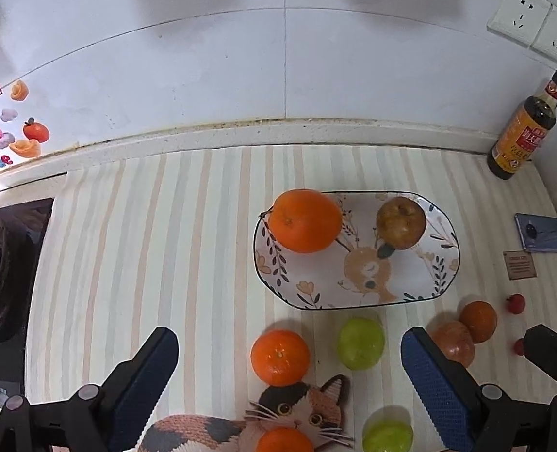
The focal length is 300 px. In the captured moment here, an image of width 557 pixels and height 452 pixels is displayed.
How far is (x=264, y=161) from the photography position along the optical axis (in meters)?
0.459

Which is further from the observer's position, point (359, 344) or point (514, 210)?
point (514, 210)

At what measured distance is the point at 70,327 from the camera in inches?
13.41

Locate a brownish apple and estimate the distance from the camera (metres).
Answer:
(401,217), 0.337 metres

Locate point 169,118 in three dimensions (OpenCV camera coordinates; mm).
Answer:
(-171, -170, 422)

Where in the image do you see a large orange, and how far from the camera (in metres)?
(305,220), 0.323 metres

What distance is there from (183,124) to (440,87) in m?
0.402

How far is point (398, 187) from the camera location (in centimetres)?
43.4

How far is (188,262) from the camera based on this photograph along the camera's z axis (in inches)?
15.17

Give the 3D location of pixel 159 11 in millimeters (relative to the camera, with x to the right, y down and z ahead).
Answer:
(-139, -252, 259)

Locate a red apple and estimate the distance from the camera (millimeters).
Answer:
(456, 343), 270 millimeters

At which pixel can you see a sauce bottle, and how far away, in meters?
(524,134), 0.348 meters

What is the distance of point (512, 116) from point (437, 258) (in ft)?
1.053

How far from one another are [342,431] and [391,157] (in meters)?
0.415

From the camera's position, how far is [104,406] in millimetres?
61

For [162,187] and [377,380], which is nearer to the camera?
[377,380]

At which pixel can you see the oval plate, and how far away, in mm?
(422, 275), 359 mm

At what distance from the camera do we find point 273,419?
29.2cm

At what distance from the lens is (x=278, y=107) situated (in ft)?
1.385

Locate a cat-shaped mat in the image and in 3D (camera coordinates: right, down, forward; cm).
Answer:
(208, 444), at (-8.6, 25.8, 27.6)

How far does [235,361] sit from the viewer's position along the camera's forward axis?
32.6 cm

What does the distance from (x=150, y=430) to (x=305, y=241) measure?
0.309 m
